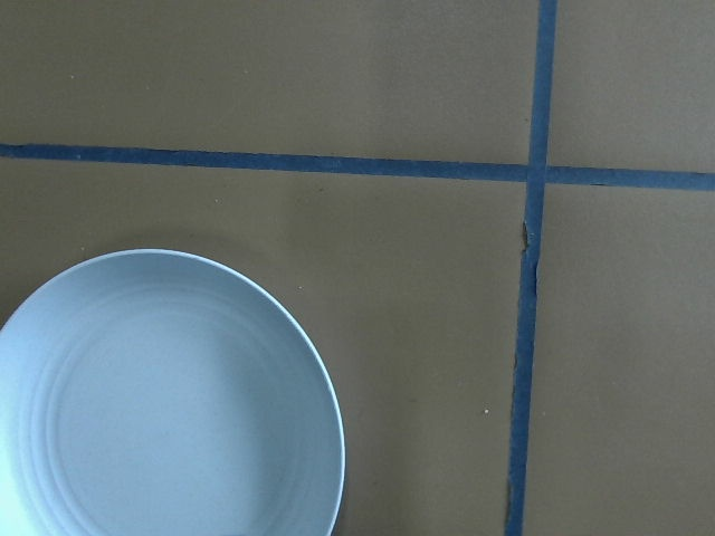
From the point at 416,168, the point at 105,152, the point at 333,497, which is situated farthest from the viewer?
the point at 105,152

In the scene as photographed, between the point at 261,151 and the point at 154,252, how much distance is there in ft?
0.290

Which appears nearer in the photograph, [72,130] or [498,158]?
[498,158]

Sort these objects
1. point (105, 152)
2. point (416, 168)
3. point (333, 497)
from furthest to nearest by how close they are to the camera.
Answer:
point (105, 152) → point (416, 168) → point (333, 497)

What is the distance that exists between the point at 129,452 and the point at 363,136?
0.792 feet

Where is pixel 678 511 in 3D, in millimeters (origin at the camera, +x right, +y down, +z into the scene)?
(179, 138, 288)

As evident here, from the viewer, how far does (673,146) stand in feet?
0.957

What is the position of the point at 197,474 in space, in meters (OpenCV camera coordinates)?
(-0.098, 0.126, 0.314)

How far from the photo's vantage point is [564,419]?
29.6 cm

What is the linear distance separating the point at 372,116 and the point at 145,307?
0.593 ft

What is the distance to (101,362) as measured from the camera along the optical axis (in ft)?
1.044

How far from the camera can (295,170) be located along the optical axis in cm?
31.6

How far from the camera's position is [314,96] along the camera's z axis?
1.035 ft

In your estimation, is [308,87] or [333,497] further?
[308,87]

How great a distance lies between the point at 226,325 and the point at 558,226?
0.670 ft

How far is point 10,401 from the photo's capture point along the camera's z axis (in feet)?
1.014

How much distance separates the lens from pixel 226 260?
0.321 m

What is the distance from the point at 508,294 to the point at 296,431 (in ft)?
0.486

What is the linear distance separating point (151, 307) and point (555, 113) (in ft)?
0.878

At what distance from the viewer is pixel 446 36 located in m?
0.307

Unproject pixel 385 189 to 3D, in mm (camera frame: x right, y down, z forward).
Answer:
(16, -46, 309)

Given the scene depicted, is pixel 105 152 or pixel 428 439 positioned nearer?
pixel 428 439

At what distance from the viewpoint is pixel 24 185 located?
33.7cm
